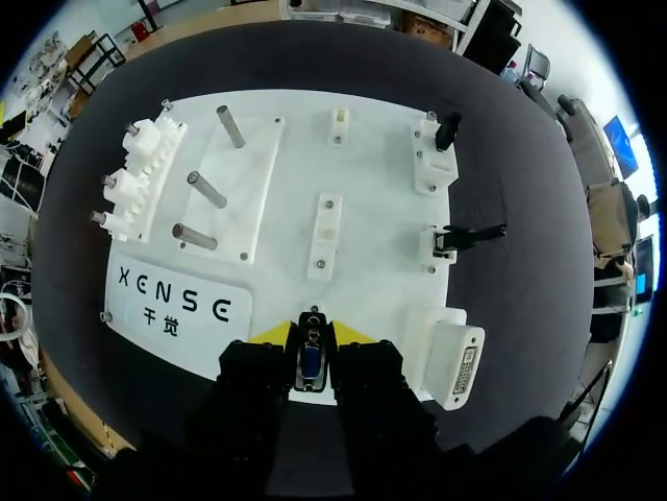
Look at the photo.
Operator: How far is the point at (452, 223) located from the white board at (282, 209) (inches)? Round it. Tell me briefly.
Robot: I'd say 5 in.
Operator: How far is the point at (274, 276) located from the point at (462, 216) (inches)? Round it. Tell me briefly.
Robot: I'd say 6 in.
Operator: How far is the point at (228, 275) located from the point at (486, 172) (inches)? Round it. Tell me briefly.
Robot: I'd say 10 in.
